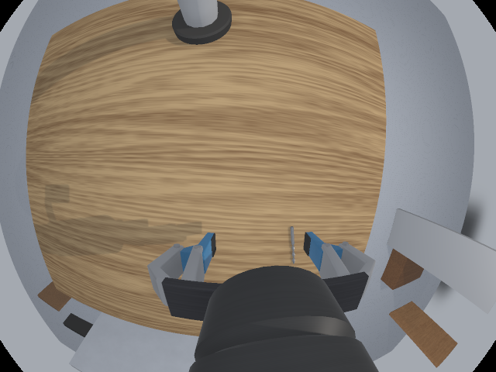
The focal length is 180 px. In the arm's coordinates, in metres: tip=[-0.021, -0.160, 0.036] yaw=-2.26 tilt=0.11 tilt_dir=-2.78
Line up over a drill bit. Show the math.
Drill bit: pixel (292, 242)
Going straight down, the gripper lands at: (249, 207)
Offset right in the image ≈ 0.067 m
Offset up in the image ≈ -0.058 m
Image right, in the arm's axes = (cos(yaw), sin(yaw)) = (cos(-2.26), sin(-2.26)) = (-0.636, -0.772)
Image up, in the arm's axes = (-sin(yaw), cos(yaw)) = (0.772, -0.636)
Move = offset right × image right + offset up × image up = 0.067 × (-0.636, -0.772) + (-0.058) × (0.772, -0.636) = (-0.087, -0.015) m
Goal = tip + move = (-0.021, -0.160) + (-0.087, -0.015) = (-0.108, -0.175) m
Length of the move = √((-0.087)² + (-0.015)²) = 0.088 m
Lined up already (within 0.02 m)? 0.088 ≥ 0.02, so no
